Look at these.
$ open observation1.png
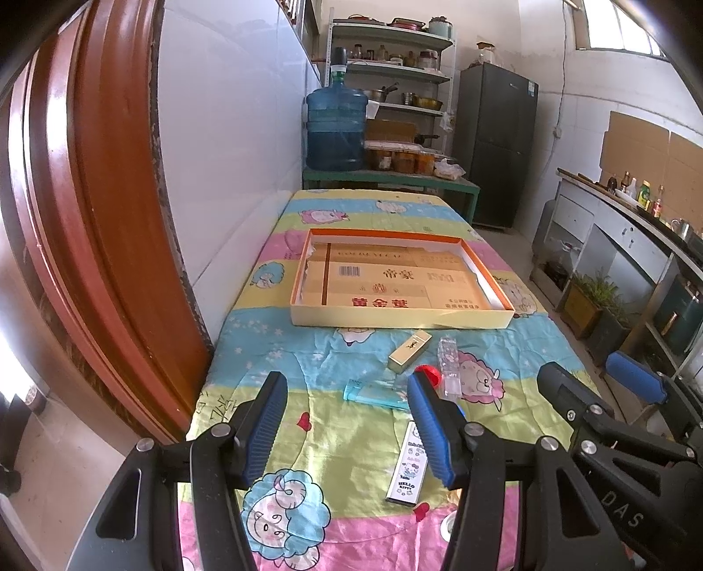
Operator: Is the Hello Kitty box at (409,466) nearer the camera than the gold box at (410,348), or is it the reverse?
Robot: Hello Kitty box
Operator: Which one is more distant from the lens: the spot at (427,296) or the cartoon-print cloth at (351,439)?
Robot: spot at (427,296)
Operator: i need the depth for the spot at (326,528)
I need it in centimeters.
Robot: 15.6
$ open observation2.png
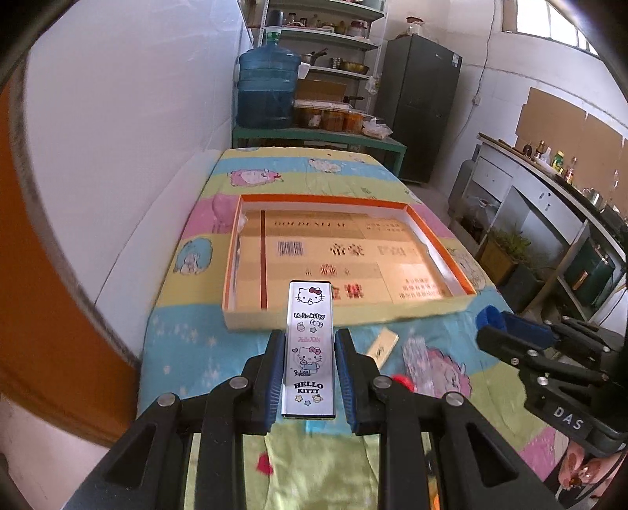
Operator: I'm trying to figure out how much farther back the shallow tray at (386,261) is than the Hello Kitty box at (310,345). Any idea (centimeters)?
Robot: 20.5
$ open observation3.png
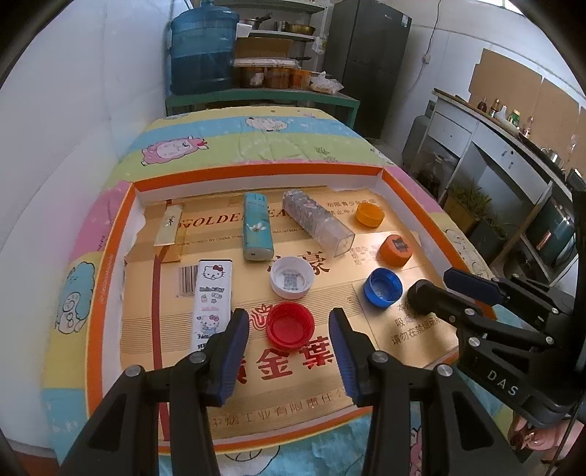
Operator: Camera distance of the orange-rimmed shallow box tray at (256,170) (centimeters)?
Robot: 22.3
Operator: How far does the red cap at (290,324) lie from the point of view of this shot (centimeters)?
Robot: 14.1
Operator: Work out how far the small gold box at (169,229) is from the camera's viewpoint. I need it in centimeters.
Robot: 15.9
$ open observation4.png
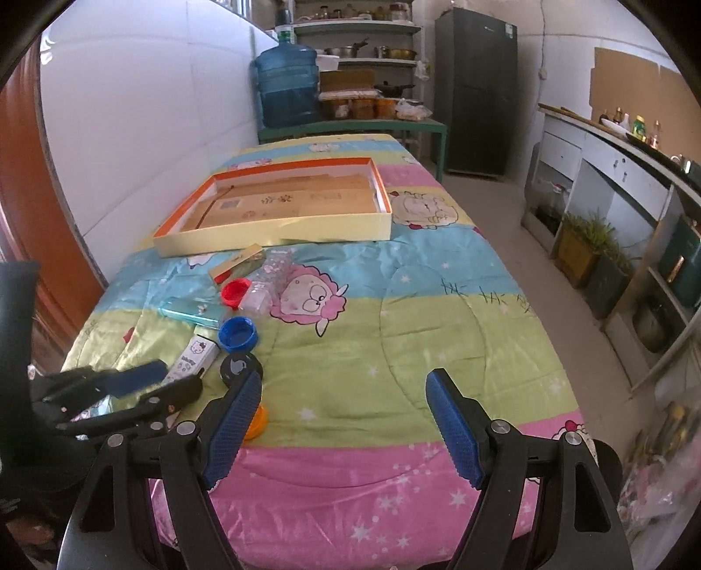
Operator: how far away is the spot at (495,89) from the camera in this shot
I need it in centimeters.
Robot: 136.0
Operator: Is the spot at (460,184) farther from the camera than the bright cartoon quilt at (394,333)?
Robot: Yes
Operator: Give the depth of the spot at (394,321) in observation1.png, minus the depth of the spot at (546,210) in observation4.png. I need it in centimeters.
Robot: -83.5
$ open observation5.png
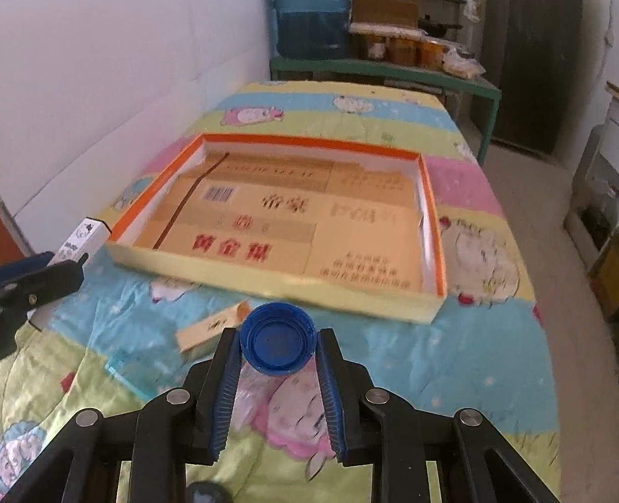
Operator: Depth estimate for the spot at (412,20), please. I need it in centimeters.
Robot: 85.5
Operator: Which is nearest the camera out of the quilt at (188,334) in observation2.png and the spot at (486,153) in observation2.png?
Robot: quilt at (188,334) in observation2.png
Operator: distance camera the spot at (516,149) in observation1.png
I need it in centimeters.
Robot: 163.5
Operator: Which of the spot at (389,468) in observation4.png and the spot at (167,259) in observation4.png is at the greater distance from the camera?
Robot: spot at (167,259) in observation4.png
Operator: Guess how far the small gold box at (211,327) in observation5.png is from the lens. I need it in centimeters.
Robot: 20.8
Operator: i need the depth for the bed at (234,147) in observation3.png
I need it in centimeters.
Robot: 31.9
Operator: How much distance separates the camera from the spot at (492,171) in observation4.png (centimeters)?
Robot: 188.0
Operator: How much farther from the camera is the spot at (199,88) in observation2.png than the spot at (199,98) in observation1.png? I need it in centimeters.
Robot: 13.8
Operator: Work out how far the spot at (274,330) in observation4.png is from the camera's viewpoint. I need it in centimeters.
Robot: 21.0
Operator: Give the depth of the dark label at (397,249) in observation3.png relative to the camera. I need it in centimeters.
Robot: 18.7
